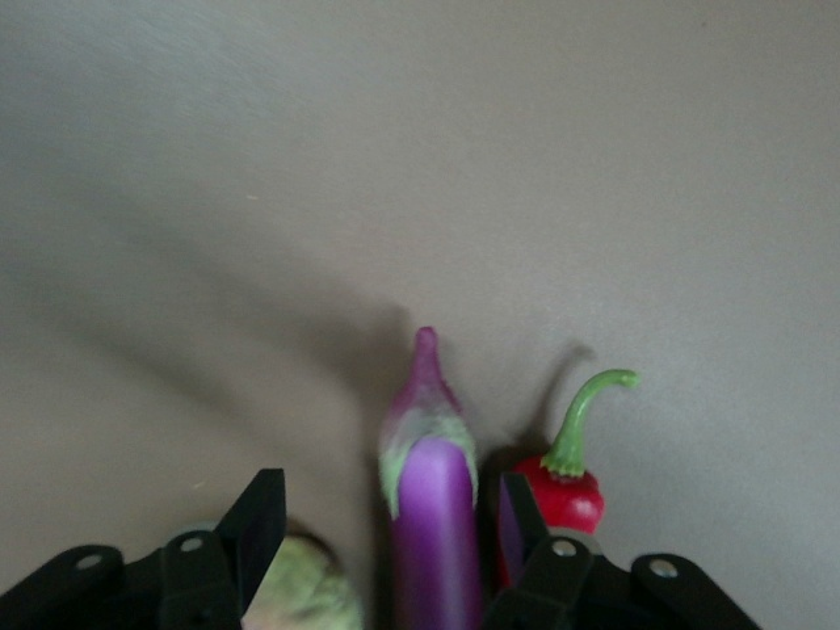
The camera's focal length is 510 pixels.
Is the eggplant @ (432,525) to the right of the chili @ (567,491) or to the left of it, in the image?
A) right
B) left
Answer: B
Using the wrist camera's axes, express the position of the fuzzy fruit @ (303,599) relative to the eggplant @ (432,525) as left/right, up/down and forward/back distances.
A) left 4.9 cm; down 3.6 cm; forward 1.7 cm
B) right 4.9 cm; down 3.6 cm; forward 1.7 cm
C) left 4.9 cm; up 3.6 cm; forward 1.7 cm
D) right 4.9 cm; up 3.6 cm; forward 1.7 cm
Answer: A
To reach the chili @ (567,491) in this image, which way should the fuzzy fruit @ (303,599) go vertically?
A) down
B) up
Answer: B
